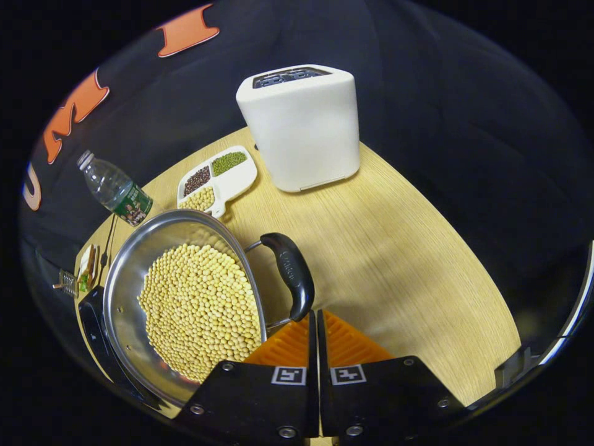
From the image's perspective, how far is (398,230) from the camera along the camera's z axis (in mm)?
200

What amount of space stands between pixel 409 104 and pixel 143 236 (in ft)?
2.39

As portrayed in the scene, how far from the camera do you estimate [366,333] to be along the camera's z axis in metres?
0.15

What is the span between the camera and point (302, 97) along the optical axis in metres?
0.15

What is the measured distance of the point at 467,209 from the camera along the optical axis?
1.519ft

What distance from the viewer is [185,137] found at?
0.47 meters

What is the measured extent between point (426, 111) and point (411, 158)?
21.4cm

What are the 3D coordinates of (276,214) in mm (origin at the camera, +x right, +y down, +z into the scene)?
(-26, -13, 255)

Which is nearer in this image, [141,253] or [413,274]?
[413,274]

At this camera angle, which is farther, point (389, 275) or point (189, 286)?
point (189, 286)

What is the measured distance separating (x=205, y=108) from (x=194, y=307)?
0.54m

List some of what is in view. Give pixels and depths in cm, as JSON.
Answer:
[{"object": "table", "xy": [408, 266], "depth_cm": 17.6}]

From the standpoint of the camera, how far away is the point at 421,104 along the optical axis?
38.9cm

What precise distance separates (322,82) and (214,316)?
28.5 cm

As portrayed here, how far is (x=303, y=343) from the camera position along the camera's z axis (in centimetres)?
9.2

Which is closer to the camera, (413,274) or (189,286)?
(413,274)

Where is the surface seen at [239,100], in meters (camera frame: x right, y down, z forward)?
(-0.056, -0.132, 0.150)

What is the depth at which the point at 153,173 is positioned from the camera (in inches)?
19.57
